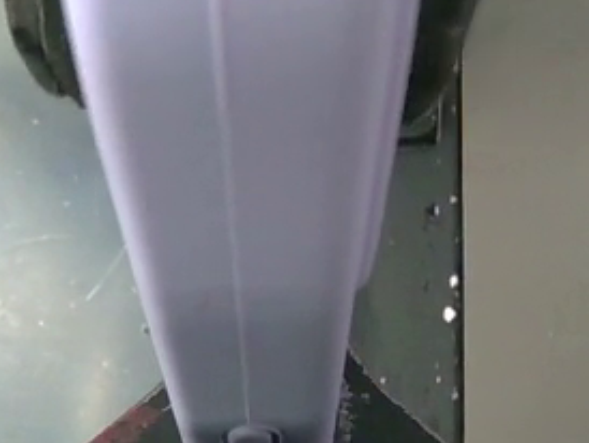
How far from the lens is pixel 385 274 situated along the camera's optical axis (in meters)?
0.406

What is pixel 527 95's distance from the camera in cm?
43.8

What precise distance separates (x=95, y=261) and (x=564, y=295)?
0.795ft

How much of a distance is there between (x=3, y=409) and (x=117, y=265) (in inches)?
3.63

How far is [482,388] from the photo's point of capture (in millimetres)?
368

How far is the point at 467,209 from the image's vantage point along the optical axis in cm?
41.4

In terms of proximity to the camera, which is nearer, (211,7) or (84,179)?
(211,7)

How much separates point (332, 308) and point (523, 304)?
33.5cm

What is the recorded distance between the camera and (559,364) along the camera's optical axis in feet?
1.193

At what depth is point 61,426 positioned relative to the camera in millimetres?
412

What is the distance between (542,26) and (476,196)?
4.42 inches

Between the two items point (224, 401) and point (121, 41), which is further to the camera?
point (224, 401)

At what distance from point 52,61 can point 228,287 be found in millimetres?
21

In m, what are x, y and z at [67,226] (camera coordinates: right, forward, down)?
(-0.127, 0.474, 0.003)

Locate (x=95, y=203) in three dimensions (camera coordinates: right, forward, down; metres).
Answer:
(-0.112, 0.477, -0.010)

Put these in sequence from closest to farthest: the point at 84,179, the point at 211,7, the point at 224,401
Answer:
1. the point at 211,7
2. the point at 224,401
3. the point at 84,179

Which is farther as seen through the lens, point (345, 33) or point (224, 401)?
point (224, 401)

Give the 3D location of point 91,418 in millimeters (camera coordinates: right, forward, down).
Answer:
(-99, 410, 96)

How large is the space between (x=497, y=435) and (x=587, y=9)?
0.239m

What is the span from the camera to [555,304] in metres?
0.378

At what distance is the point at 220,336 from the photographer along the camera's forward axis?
0.215ft

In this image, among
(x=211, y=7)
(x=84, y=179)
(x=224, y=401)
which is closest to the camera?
(x=211, y=7)

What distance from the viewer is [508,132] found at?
0.430 metres
